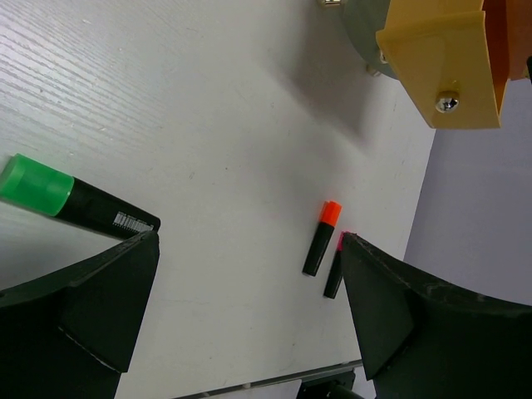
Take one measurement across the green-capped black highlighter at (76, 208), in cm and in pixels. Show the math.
Real size ≈ 2.7 cm
Edges: (70, 223), (87, 184)
Apparent size = √((87 − 70)² + (223 − 184)²) = 43 px
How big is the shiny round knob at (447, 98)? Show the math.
Real size ≈ 2.1 cm
Edges: (447, 91), (447, 112)
Apparent size = 112 − 91 = 21 px
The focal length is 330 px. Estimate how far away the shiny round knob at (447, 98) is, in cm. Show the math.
Depth = focal length × real size ÷ apparent size = 330 × 2.1 ÷ 21 = 33.0 cm
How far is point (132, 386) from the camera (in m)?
0.271
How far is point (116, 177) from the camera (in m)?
0.234
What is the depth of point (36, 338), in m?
0.070
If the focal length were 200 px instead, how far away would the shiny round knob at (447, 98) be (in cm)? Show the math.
Depth = focal length × real size ÷ apparent size = 200 × 2.1 ÷ 21 = 20.0 cm
